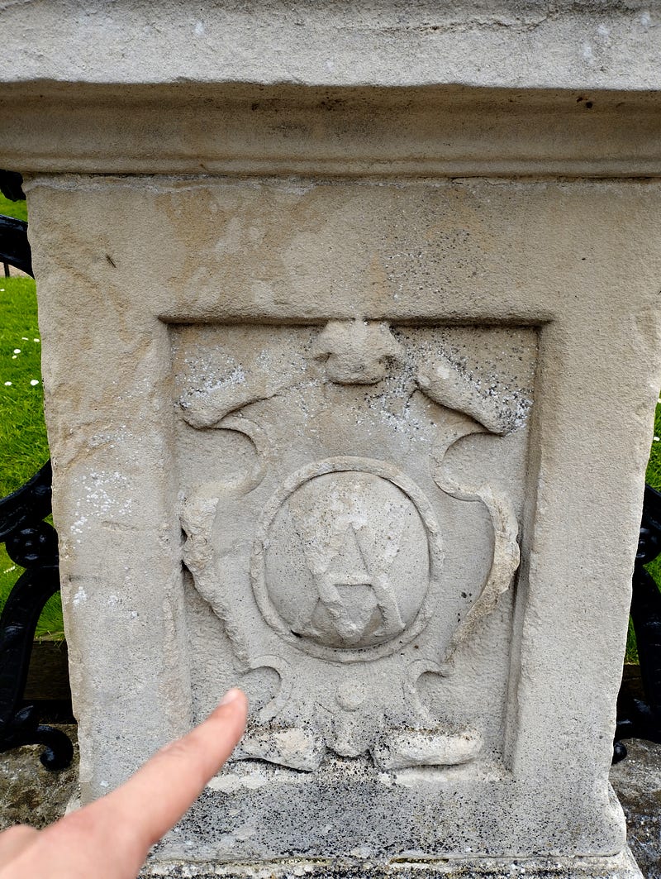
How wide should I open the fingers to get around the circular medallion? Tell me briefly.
Maybe 14.0 centimeters.
